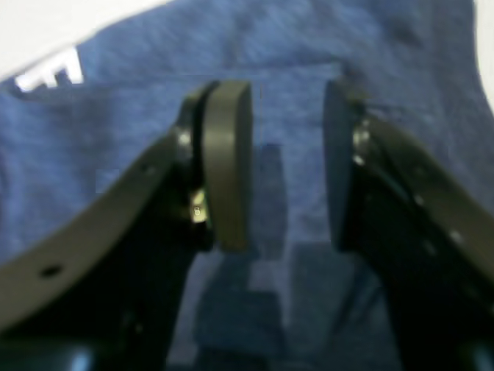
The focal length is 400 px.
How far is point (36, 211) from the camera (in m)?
0.168
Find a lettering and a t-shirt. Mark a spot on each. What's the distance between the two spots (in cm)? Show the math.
Lettering: pixel (50, 71), depth ≈ 17.4 cm
T-shirt: pixel (352, 11), depth ≈ 16.7 cm
Difference in the image plane ≈ 13.2 cm
Depth difference = 17.4 - 16.7 = 0.7 cm
Total distance = √(difference in the image plane² + depth difference²) = √(13.2² + 0.7²) = 13.2 cm
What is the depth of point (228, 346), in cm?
14.8
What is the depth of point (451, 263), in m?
0.060
